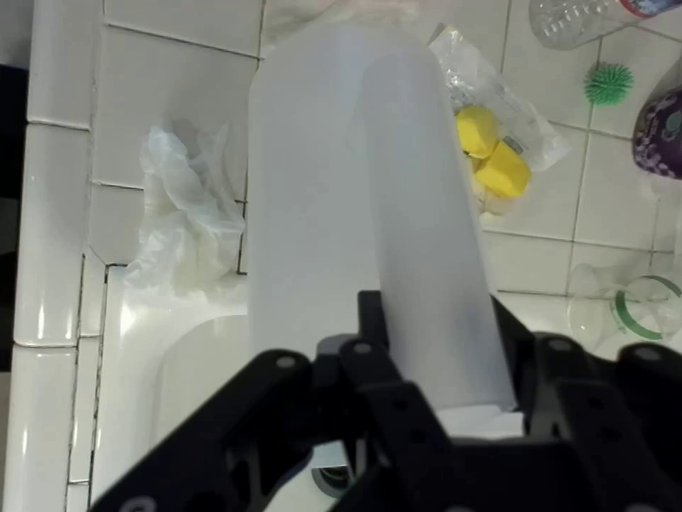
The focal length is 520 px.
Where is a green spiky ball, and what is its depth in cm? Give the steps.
Location: (608, 80)
Edge pixels: (609, 64), (609, 104)
Size in the image = 104 - 64 = 40 px
Actual size ≈ 3.8 cm
Distance = focal length × actual size / size in the image = 520 × 3.8 / 40 = 49.4 cm
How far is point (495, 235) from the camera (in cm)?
49.4
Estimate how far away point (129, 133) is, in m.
0.377
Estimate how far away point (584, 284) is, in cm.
53.8
